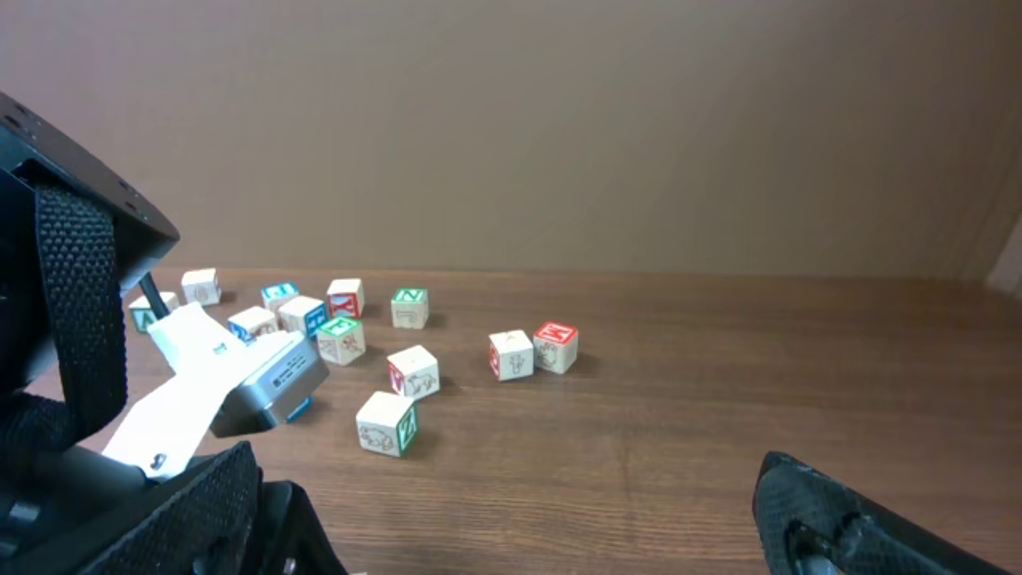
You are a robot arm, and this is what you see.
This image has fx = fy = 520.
Q: For someone standing behind the camera and facing the same way, is the ball cube at (554, 341) to their right or left of the pale cube at (339, 334)?
A. left B. right
A: B
Q: From the camera's perspective, is 'to the left of the ball cube at (554, 341)' a wrong description of where the pale cube at (339, 334) is?
A. yes B. no
A: B
